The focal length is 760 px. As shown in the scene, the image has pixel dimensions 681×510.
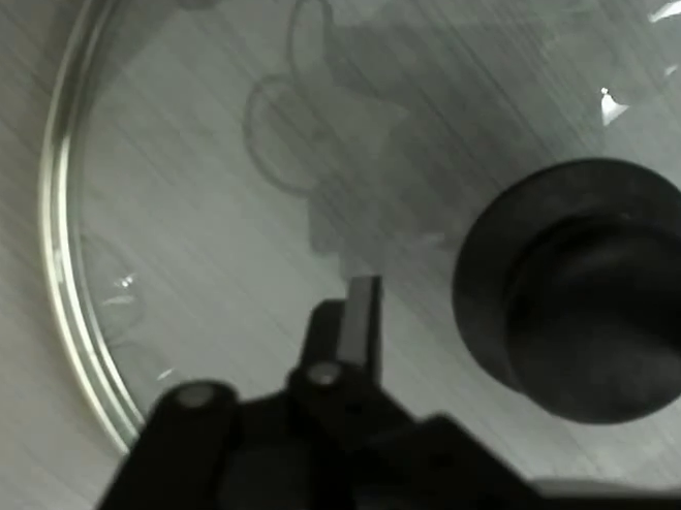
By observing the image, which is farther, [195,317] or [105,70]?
[195,317]

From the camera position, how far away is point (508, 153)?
0.627 ft

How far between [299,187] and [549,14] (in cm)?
7.5

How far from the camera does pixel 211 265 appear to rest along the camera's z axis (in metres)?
0.202

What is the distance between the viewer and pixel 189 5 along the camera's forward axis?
0.178 m

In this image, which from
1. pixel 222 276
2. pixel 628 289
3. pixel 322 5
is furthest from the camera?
pixel 222 276

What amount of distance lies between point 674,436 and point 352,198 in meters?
0.123

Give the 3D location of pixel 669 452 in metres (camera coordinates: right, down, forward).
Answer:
(0.100, 0.061, 0.225)

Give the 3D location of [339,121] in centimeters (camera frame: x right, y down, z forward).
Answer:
(0.0, -3.3, 18.8)

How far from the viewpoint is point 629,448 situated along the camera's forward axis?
22.4 centimetres

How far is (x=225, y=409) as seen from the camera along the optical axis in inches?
4.43

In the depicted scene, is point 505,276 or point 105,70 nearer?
point 505,276

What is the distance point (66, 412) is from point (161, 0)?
0.375 ft

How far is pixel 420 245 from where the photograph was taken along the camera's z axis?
20.0 cm

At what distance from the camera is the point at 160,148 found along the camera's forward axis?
19.0 cm

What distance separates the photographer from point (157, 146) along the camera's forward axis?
19.0cm

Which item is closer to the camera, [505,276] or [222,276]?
[505,276]

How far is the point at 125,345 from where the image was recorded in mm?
210

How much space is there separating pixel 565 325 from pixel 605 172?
0.126ft

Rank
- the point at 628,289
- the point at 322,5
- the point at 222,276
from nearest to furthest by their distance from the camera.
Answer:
the point at 628,289, the point at 322,5, the point at 222,276

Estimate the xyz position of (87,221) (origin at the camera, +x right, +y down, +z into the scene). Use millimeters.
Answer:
(-63, -9, 197)

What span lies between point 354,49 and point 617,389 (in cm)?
9.8

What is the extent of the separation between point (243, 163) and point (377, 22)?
4.8 cm
